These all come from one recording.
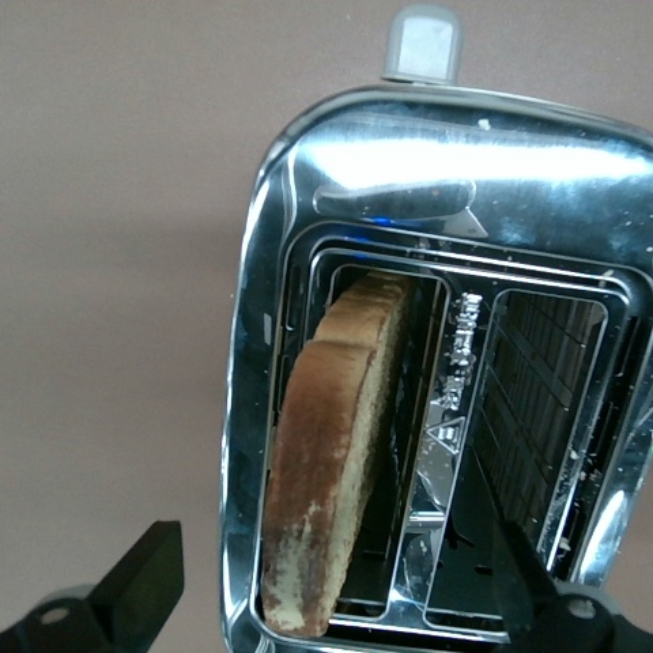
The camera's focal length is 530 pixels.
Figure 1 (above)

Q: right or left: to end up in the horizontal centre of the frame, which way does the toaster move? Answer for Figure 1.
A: Left.
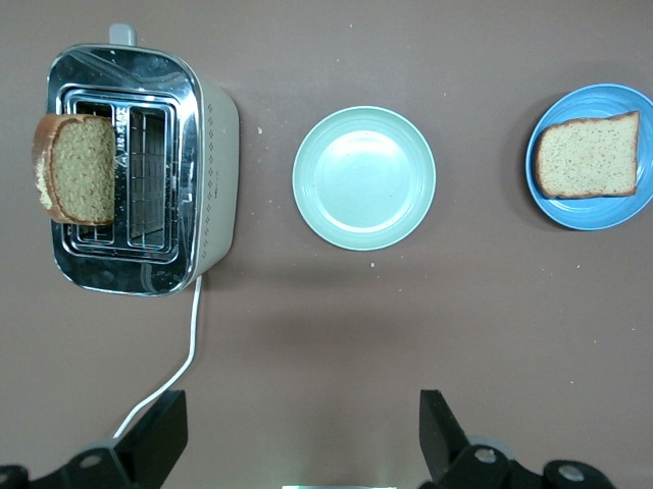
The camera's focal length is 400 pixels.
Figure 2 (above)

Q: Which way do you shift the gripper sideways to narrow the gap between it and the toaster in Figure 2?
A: Left.
